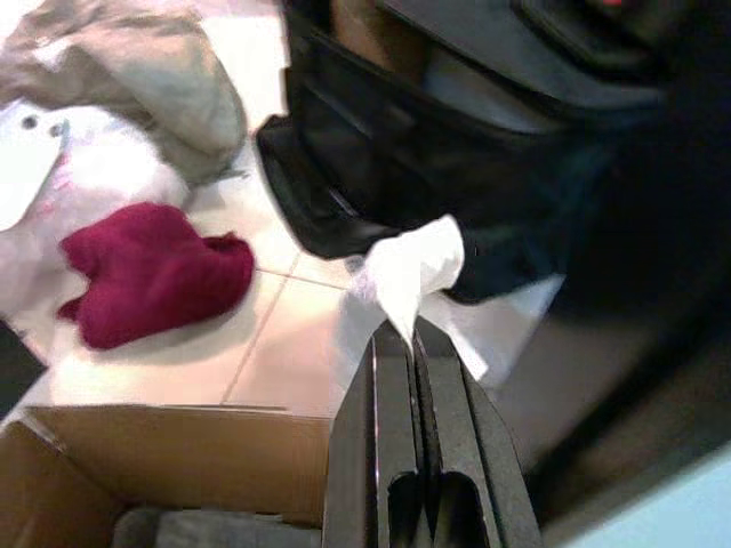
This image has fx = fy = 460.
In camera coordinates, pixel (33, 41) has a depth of 43.3 inches.
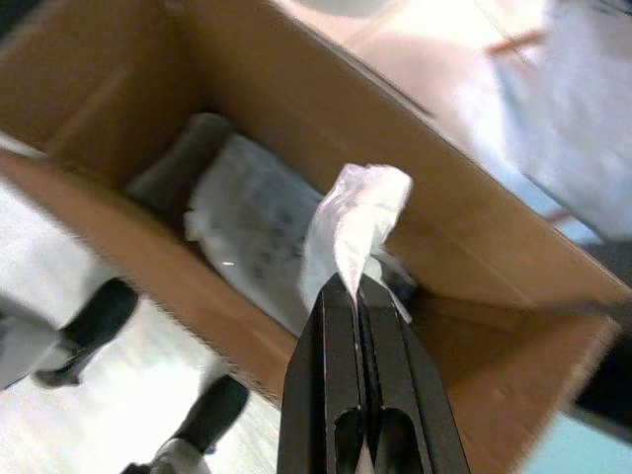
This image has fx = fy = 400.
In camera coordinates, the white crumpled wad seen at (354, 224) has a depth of 4.1 inches.
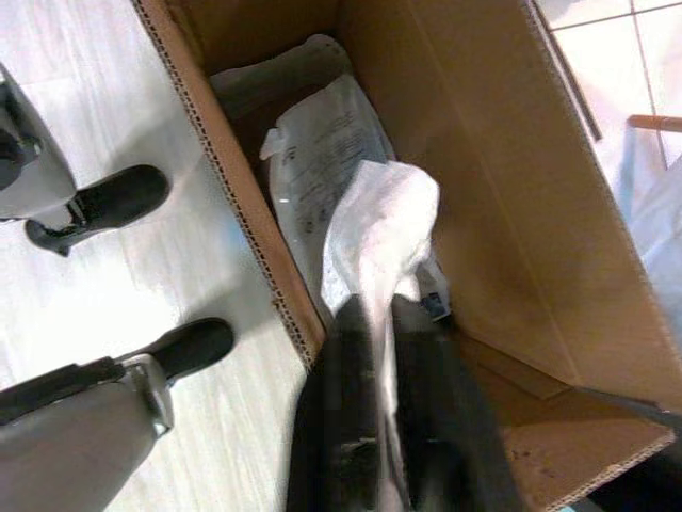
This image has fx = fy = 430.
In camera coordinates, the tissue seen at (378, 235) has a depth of 4.1 inches.
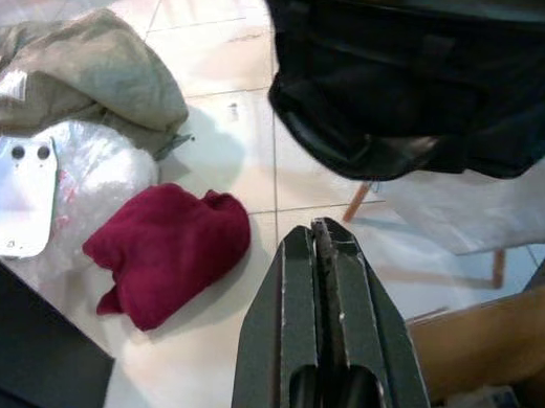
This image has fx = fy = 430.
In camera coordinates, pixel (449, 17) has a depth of 17.1 inches.
